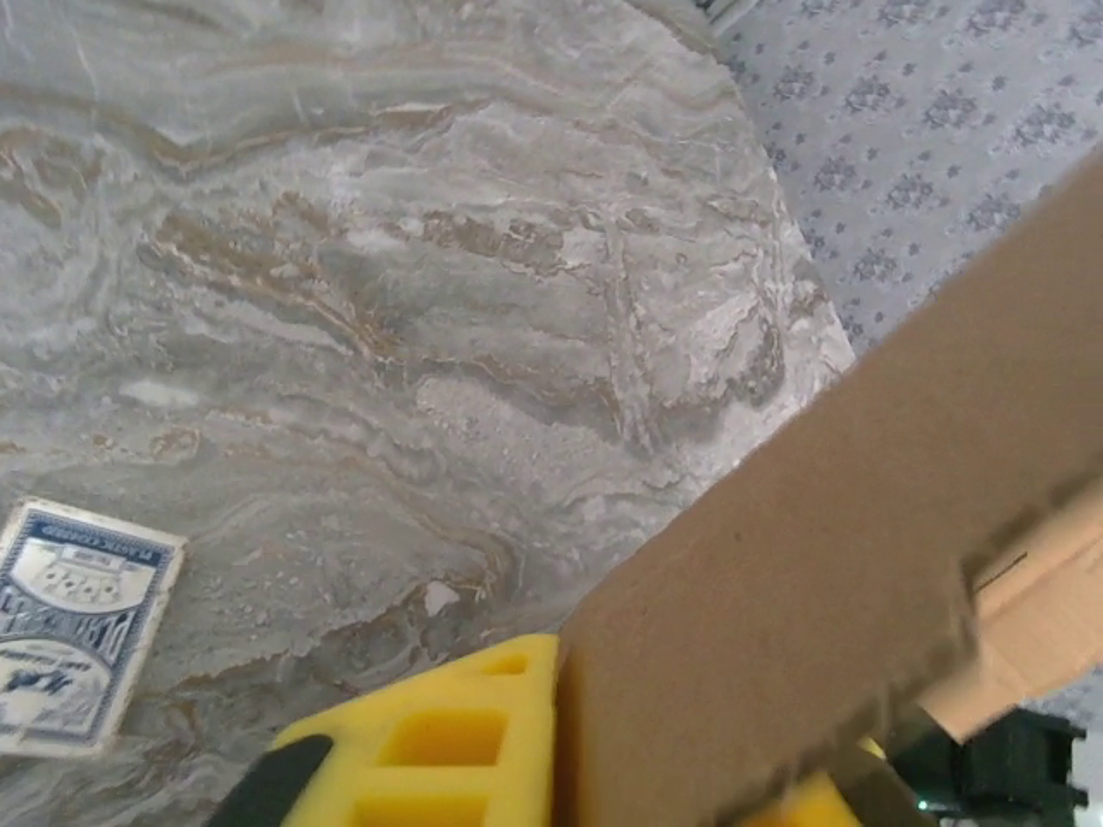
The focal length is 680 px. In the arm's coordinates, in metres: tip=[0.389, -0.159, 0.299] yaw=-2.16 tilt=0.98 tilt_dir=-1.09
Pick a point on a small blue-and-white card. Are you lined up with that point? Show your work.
Small blue-and-white card: at (87, 578)
Where the gripper would land if lowered straight down: (208, 670)
Gap right in the picture ≈ -0.056 m
Gap up in the picture ≈ 0.035 m
Picture right, in the arm's axes = (cos(yaw), sin(yaw)) = (cos(-2.16), sin(-2.16)) = (-0.556, -0.831)
Picture up, in the arm's axes = (-sin(yaw), cos(yaw)) = (0.831, -0.556)
Move = gap right * picture right + gap up * picture up = -0.056 * (-0.556, -0.831) + 0.035 * (0.831, -0.556) = (0.060, 0.027) m
Goal = tip + move = (0.389, -0.159) + (0.060, 0.027) = (0.449, -0.132) m
Distance to move = sqrt(0.060^2 + 0.027^2) = 0.066 m
Lined up (within 0.02 m)? 0.066 >= 0.02, so no
